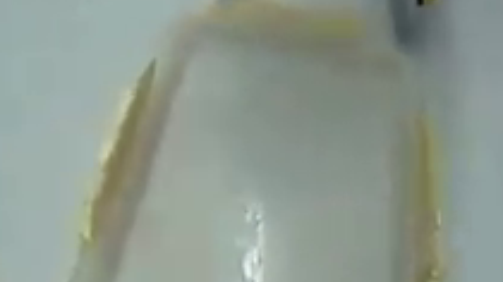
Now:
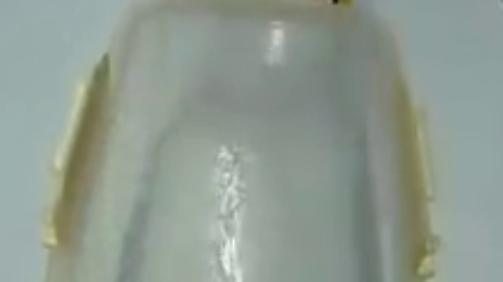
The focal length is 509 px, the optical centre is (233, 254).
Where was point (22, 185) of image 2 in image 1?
[40, 63]
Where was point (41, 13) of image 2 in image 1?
out of view
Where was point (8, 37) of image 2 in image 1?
out of view
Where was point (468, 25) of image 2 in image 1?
out of view
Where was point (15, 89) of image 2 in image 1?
out of view
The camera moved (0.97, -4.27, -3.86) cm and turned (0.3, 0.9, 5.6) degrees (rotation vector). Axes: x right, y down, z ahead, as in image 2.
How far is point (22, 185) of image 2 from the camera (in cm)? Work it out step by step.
Match in image 1: (40, 63)
Lens distortion: too large to triangulate
Estimated depth ≈ 25.2 cm
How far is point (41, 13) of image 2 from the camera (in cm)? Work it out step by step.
Match in image 1: out of view, so can't triangulate
Estimated depth ≈ 32.3 cm
